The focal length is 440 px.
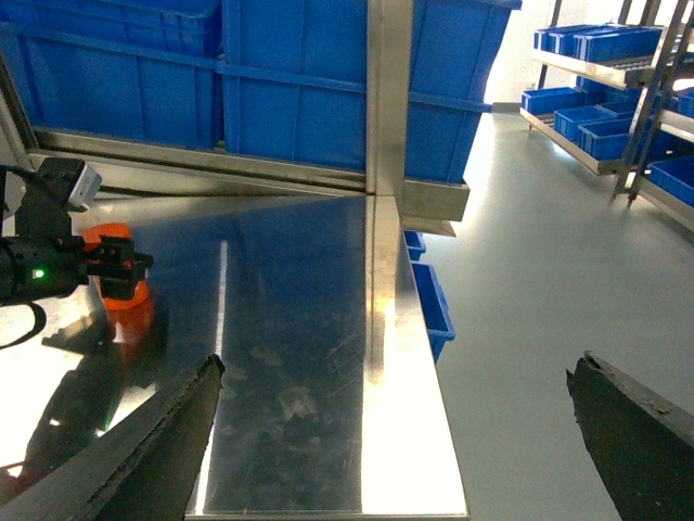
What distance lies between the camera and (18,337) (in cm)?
42.8

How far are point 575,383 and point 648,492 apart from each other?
25 mm

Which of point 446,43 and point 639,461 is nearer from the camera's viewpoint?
point 639,461

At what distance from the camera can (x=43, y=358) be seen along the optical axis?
1.324ft

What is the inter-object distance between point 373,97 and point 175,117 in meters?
0.399

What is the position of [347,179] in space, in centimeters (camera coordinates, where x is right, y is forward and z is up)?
(-1.4, 79.3, 16.4)

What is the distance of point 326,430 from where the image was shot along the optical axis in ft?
1.099

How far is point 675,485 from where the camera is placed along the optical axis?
6.9 cm

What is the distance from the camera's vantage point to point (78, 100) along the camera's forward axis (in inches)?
31.39

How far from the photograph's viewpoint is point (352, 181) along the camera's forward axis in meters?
0.793

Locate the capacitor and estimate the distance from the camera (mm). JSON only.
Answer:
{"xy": [129, 303], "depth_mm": 465}

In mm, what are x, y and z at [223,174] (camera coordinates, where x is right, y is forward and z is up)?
(-236, 776, 171)

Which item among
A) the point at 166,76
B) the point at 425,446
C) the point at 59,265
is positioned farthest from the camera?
the point at 166,76

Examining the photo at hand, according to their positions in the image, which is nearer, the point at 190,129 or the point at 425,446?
the point at 425,446

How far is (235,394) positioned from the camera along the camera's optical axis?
1.203 ft

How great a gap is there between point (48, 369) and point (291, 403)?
23.0 centimetres

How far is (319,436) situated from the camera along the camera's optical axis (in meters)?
0.330

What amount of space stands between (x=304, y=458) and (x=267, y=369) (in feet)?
0.334
